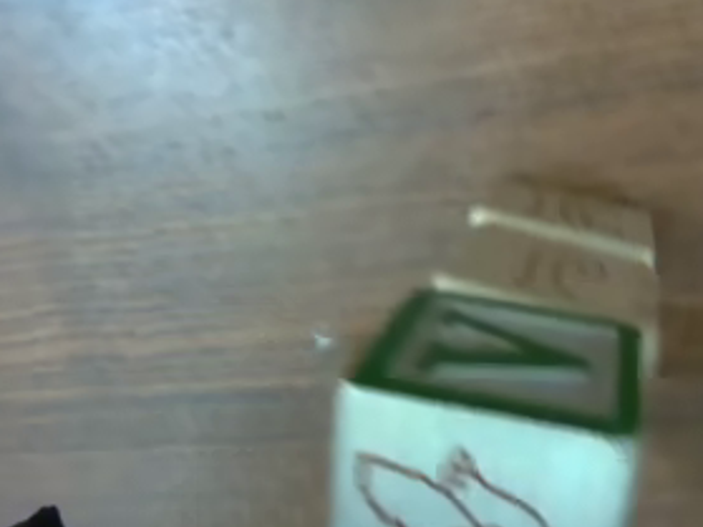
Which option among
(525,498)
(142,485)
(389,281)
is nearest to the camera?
(525,498)

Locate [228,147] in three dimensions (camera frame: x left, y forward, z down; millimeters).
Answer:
(25, 179, -25)

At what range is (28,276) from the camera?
207mm

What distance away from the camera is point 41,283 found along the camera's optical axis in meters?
0.206

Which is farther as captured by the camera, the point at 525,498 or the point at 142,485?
the point at 142,485

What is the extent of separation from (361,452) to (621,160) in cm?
9.5

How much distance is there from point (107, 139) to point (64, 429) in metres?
0.077

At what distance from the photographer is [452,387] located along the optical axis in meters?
0.083

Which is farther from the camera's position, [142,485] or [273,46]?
[142,485]

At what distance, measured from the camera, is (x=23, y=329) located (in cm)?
21.2

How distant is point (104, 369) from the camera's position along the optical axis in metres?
0.208

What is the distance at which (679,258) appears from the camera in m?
0.154

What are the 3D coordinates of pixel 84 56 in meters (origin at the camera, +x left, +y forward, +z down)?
(0.056, 0.184, -0.044)

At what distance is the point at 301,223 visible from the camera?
17.9cm

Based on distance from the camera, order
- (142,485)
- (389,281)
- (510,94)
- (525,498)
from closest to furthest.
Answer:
1. (525,498)
2. (510,94)
3. (389,281)
4. (142,485)

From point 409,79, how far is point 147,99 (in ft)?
0.191

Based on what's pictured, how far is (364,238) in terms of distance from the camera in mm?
175

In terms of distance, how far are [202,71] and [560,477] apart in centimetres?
12.6

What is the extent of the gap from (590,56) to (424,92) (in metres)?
0.033

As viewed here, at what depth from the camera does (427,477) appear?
8.2cm

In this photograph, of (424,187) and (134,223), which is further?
(134,223)

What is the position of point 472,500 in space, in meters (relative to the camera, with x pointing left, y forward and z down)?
(-0.012, 0.081, 0.024)
